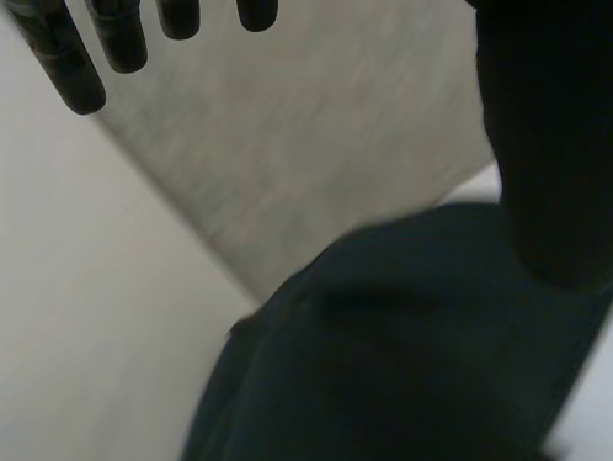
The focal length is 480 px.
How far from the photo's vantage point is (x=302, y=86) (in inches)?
22.19

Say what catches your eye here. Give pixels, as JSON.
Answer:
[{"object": "shorts", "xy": [396, 391]}]

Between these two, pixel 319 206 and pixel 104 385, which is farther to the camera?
pixel 319 206

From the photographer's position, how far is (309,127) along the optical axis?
58.2 centimetres

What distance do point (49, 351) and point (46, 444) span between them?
7.8cm

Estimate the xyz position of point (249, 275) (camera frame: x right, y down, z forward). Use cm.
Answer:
(-7.8, 6.1, 65.3)

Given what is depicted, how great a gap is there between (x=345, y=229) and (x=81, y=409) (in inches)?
14.45

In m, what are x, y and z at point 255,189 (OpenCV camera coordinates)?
(-0.065, -0.052, 0.611)

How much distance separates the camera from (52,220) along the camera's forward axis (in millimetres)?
485

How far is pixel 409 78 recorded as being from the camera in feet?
1.849

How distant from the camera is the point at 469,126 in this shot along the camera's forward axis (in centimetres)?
58.6

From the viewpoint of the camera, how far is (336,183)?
23.99 inches

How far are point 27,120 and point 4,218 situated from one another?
0.436ft

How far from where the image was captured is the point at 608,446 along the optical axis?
9.83 inches

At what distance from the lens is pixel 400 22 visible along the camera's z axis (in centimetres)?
54.1

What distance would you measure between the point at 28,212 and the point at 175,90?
216 mm
